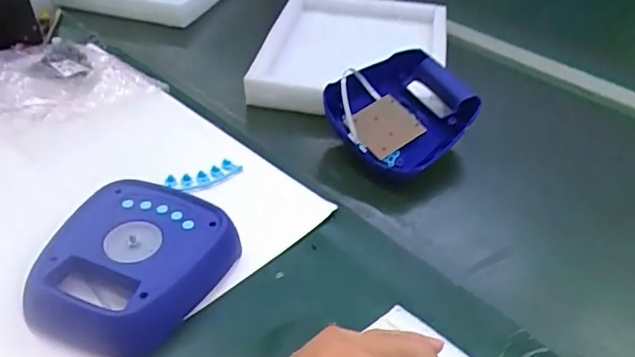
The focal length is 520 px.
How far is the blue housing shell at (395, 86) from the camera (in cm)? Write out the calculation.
Opposite edges: (346, 75), (437, 159)
Actual span ≈ 17.0 cm
Span in pixels = √((437 − 346)² + (159 − 75)²) = 124 px
Depth = focal length × actual span ÷ span in pixels = 520 × 17.0 ÷ 124 = 71.3 cm
